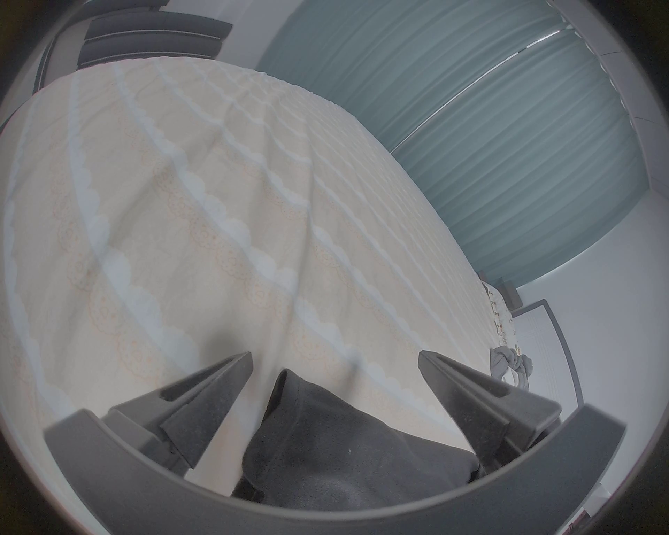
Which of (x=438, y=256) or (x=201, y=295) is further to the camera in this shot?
(x=438, y=256)

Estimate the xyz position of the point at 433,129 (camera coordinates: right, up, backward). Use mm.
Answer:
(736, 1018, -1020)

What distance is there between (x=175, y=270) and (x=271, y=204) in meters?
0.096

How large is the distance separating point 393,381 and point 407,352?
44 mm

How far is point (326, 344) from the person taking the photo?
127mm

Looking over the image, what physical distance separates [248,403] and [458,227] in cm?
171.4

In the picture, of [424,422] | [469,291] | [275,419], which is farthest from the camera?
[469,291]

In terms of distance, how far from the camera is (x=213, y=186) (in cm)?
12.0

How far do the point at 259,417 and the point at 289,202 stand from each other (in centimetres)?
17.0

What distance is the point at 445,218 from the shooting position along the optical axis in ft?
4.385

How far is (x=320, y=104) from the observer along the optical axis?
0.513m

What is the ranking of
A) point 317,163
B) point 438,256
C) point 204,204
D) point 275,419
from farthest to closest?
point 438,256 → point 317,163 → point 204,204 → point 275,419

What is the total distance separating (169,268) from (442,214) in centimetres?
165.2

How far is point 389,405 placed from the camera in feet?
0.444

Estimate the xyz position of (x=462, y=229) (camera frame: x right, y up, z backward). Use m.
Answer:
(1.093, 0.327, -1.315)

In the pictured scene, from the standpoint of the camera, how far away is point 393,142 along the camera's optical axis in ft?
3.888

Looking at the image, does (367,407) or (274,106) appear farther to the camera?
(274,106)

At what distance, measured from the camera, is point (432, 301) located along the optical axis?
0.293 m

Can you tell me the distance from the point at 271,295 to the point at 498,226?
181.2 centimetres

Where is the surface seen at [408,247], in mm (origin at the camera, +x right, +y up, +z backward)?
(142, 37, -326)

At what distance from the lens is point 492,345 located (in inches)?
22.12

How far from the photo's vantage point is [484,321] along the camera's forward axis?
0.601 m

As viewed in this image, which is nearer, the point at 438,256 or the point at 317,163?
the point at 317,163
